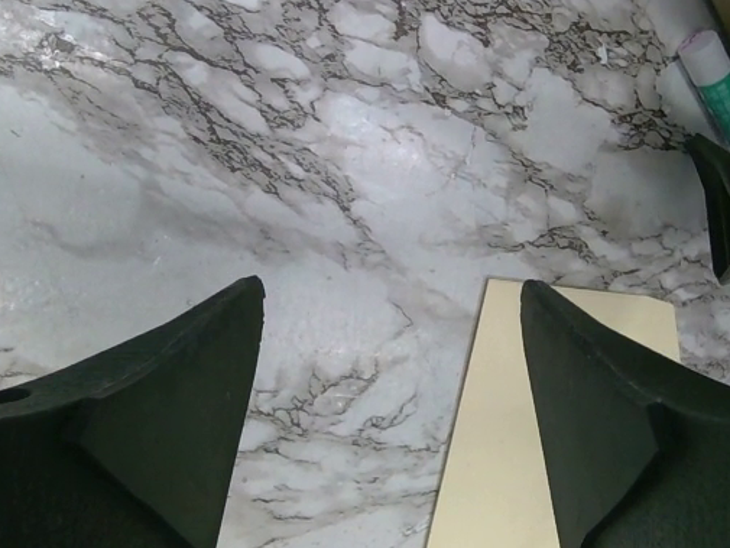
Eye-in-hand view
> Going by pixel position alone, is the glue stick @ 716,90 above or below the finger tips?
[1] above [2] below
[1]
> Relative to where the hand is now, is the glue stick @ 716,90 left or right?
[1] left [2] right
[2]
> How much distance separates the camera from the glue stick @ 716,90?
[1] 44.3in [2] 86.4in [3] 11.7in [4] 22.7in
[3]
